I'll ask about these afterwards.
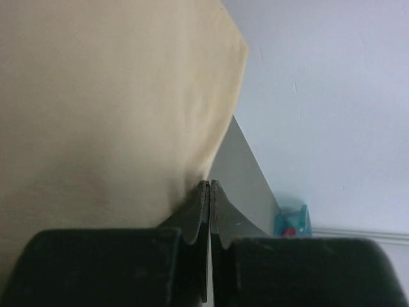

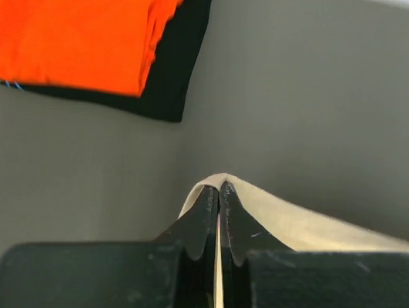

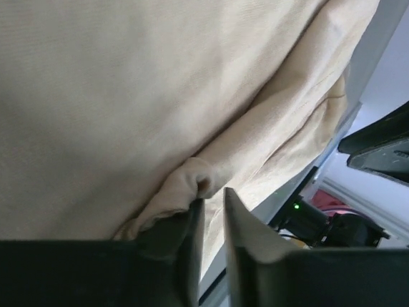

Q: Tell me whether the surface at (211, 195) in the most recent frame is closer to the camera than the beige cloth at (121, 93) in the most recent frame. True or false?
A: False.
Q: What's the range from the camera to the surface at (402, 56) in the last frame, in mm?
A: Measured from the camera, the surface at (402, 56) in the last frame is 492mm away.
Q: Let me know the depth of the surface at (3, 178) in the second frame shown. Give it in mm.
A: The estimated depth of the surface at (3, 178) in the second frame shown from the camera is 394mm.
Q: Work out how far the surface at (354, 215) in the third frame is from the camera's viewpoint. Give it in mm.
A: Relative to the camera, the surface at (354, 215) in the third frame sits at a depth of 454mm.
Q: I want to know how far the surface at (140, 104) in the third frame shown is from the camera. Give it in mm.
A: The camera sees the surface at (140, 104) in the third frame shown at a depth of 77mm.
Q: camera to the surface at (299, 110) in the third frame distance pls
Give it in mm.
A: The picture puts the surface at (299, 110) in the third frame at a depth of 176mm.
